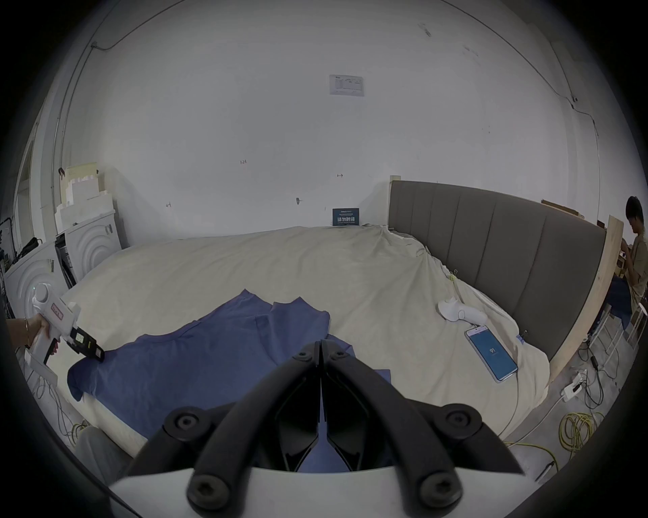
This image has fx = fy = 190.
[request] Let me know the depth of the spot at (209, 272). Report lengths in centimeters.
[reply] Approximately 63.4 cm
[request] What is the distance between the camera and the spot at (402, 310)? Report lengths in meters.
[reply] Approximately 0.432 m
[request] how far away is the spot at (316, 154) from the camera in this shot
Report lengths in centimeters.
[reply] Approximately 107.4 cm
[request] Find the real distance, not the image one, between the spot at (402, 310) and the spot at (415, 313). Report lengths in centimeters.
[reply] Approximately 3.2 cm
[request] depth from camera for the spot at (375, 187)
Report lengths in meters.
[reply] Approximately 1.184 m
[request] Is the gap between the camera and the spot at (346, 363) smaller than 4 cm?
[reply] No
